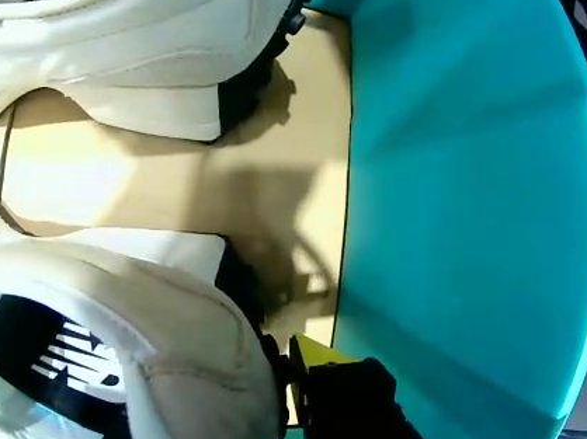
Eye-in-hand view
<question>Find the distance between the spot at (x=76, y=61) and the camera. [inches] Answer in a sentence.</question>
<answer>From the look of it, the spot at (x=76, y=61) is 2.7 inches from the camera.</answer>
<question>How far apart, point to point, are the spot at (x=76, y=61) and the spot at (x=204, y=156), in inches? Answer in a sentence.</question>
<answer>The spot at (x=76, y=61) and the spot at (x=204, y=156) sit about 3.3 inches from each other.</answer>
<question>Roughly how far is the spot at (x=375, y=255) from the spot at (x=429, y=0) in the actual scene, in inches? Answer in a sentence.</question>
<answer>The estimated distance from the spot at (x=429, y=0) to the spot at (x=375, y=255) is 4.6 inches.</answer>
<question>what depth is the spot at (x=450, y=161) at
[inches] Answer in a sentence.</question>
<answer>From where the picture was taken, the spot at (x=450, y=161) is about 3.4 inches away.</answer>
